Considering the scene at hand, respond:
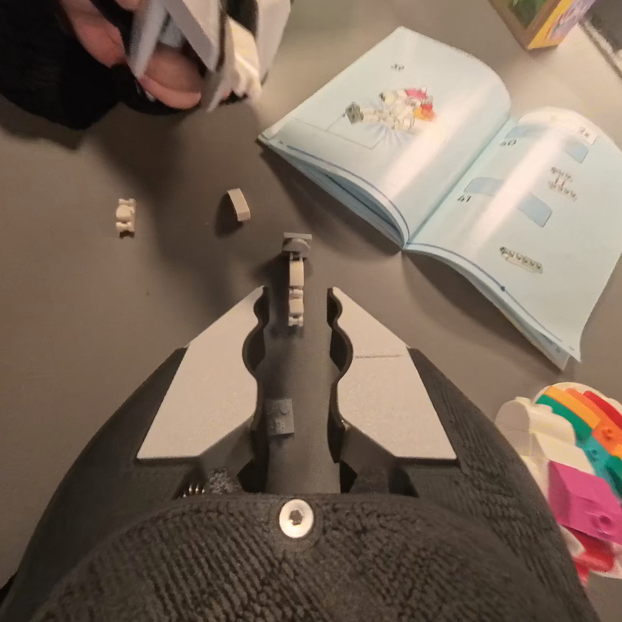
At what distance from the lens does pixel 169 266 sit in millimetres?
164

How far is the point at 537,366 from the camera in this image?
0.599ft

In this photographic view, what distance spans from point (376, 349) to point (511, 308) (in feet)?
0.414

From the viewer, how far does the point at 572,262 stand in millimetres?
194

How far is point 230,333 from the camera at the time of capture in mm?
101

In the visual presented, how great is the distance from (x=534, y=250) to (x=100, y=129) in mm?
287

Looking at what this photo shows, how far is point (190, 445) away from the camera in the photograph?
0.211 feet

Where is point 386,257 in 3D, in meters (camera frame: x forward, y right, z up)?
(0.191, 0.048, 0.034)

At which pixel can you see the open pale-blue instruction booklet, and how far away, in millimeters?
(440,194), 206 millimeters

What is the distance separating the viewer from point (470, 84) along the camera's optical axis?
0.229 metres

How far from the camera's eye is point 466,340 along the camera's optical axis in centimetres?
18.0

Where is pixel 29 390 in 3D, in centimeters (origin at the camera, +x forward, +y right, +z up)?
(13.2, -13.4, -3.8)

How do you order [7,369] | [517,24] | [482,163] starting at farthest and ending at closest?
[517,24]
[482,163]
[7,369]

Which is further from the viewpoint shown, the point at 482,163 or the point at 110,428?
the point at 482,163

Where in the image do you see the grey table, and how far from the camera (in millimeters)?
[46,307], 146 millimeters

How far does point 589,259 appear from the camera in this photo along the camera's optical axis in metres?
0.199

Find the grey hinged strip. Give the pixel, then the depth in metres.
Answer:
(295, 288), 0.164 metres

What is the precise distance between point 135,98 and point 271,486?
0.241 metres

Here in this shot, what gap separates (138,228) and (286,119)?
5.09 inches

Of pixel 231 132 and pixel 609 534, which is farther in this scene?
pixel 231 132
